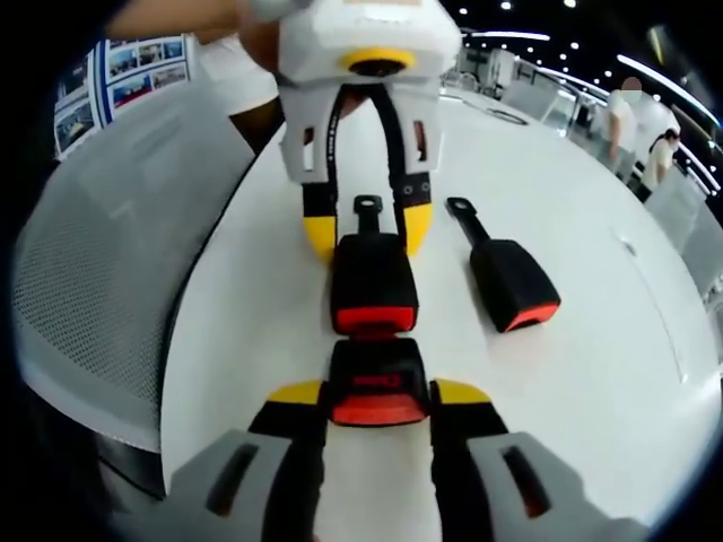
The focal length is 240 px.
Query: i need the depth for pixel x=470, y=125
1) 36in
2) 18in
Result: 2
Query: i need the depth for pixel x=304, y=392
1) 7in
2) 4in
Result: 2
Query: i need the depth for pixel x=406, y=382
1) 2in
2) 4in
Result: 2
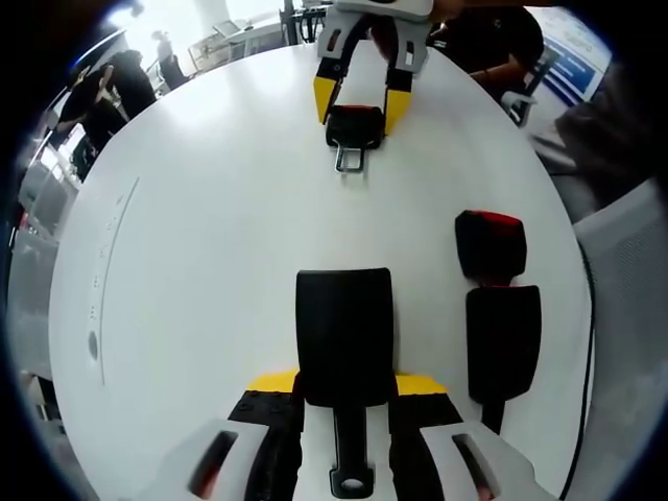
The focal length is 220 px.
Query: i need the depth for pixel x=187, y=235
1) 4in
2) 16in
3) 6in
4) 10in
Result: 3
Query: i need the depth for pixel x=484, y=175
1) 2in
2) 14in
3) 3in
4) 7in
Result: 4
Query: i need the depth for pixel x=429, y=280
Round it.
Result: 6in
